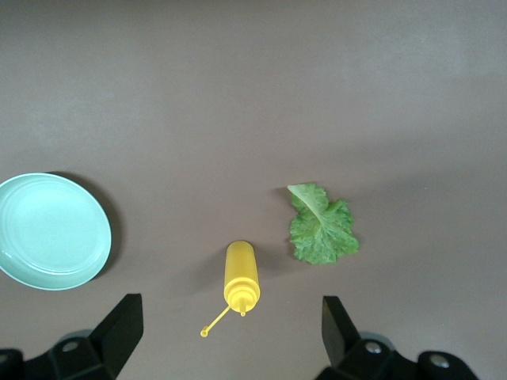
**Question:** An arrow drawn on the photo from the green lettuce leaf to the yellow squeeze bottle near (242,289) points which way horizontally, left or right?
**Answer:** left

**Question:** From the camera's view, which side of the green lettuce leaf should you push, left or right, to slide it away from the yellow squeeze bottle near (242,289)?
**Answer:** left

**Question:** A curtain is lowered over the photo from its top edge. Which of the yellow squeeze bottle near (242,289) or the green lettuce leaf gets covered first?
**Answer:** the green lettuce leaf

